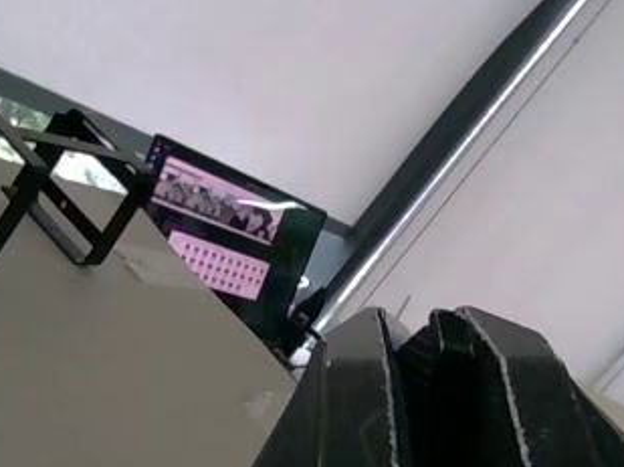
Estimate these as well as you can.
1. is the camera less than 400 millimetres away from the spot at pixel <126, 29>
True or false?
False.
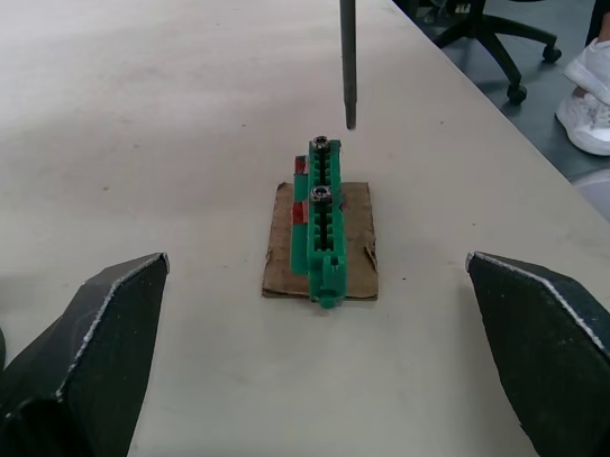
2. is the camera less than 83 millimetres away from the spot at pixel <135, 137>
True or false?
False.
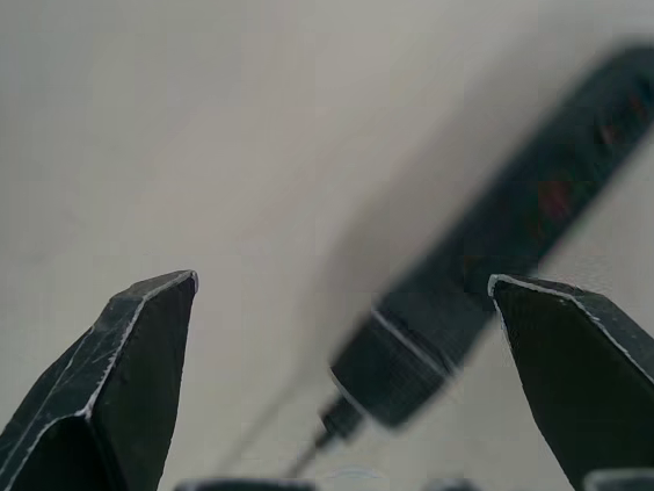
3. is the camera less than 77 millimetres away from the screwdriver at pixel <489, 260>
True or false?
False.
